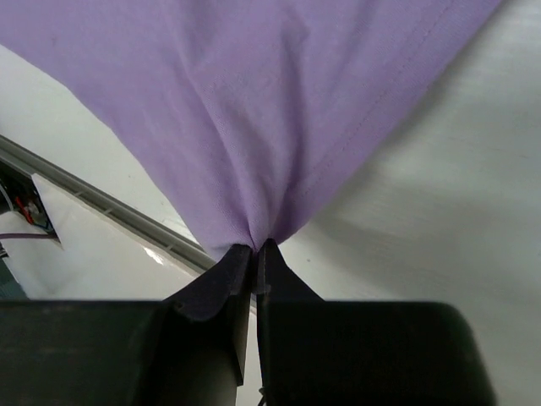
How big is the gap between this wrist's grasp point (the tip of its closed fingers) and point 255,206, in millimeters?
17

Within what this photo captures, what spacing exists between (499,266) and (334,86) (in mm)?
103

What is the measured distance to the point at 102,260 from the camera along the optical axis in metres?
0.414

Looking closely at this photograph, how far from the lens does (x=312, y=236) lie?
0.194 m

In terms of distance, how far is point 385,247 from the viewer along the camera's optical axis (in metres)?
0.169

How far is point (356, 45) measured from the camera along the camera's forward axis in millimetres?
115

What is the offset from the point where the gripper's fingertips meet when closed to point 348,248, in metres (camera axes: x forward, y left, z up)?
(0.034, -0.049, -0.006)

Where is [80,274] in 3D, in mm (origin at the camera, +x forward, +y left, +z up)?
(506, 293, -102)

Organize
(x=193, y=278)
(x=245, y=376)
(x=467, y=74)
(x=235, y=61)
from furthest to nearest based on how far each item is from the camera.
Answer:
(x=245, y=376) → (x=193, y=278) → (x=235, y=61) → (x=467, y=74)

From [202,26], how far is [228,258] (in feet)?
0.326

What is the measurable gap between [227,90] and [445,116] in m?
0.089

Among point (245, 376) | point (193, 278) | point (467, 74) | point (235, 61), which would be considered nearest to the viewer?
point (467, 74)

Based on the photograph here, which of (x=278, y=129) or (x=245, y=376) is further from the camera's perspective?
(x=245, y=376)

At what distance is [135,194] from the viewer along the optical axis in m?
0.290

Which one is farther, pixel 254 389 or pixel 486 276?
pixel 254 389

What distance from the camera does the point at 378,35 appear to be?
11.1cm

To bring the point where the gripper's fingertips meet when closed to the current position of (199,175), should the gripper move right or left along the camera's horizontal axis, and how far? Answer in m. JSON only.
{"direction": "left", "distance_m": 0.030}

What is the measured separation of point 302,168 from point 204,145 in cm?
5.0

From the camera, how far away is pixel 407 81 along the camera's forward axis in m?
0.116

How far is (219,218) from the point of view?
6.37 inches

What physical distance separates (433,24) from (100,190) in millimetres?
321

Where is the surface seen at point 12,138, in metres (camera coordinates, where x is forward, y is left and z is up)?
(0.395, 0.312, 0.084)

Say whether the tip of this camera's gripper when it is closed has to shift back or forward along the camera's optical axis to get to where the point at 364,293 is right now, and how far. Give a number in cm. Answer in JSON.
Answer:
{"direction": "forward", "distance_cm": 4.3}

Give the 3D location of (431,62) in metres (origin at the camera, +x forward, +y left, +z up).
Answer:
(0.110, -0.054, 0.049)

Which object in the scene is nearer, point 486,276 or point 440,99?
point 440,99

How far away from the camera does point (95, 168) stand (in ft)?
1.014

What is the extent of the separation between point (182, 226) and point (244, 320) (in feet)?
0.561
